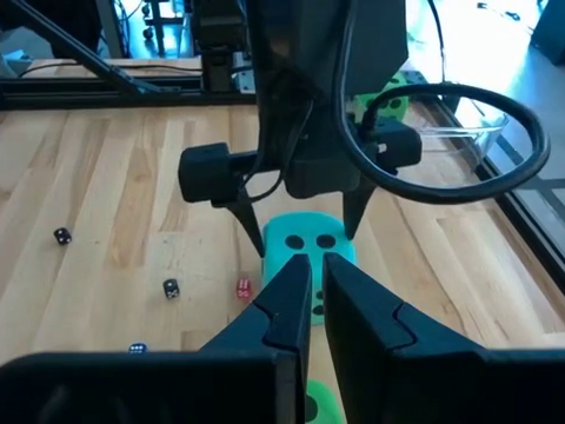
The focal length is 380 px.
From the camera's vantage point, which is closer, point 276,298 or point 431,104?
point 276,298

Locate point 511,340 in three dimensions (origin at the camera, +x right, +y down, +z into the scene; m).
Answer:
(0.223, 0.125, 0.369)

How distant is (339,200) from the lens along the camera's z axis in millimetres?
500

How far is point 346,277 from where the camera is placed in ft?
0.290

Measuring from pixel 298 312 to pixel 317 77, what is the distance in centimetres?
14.7

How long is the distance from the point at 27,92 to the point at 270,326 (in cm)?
72.2

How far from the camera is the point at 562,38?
2.951 meters

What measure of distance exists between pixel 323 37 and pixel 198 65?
601mm

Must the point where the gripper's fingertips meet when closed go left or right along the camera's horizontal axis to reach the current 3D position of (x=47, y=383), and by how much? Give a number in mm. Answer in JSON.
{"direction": "left", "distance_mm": 33}

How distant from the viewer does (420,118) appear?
0.651 meters

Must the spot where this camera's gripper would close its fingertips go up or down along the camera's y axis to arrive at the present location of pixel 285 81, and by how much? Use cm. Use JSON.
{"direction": "up", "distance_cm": 10.3}

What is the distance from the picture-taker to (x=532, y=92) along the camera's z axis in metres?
2.597

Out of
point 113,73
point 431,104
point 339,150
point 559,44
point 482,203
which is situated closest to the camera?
point 339,150

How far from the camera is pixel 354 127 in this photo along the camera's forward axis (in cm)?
24.5

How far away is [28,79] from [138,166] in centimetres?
29.1

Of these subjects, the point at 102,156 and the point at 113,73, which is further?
the point at 113,73

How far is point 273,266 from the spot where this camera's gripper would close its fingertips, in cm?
22.3

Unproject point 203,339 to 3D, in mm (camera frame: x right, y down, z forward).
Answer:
(-74, 119, 358)

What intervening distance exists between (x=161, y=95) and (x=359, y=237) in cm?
40.2

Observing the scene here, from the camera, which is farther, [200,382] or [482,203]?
[482,203]

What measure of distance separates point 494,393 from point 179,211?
461 mm

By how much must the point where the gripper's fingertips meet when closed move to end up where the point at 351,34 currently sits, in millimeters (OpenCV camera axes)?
(21, -100, 68)

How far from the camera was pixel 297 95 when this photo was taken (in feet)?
0.824

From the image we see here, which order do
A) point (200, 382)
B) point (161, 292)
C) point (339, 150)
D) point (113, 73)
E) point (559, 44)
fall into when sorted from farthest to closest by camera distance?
point (559, 44) > point (113, 73) > point (161, 292) > point (339, 150) > point (200, 382)

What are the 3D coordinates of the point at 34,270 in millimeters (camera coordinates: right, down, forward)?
(-259, 61, 401)

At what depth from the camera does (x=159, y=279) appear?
40.2 cm

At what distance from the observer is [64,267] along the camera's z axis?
15.95 inches
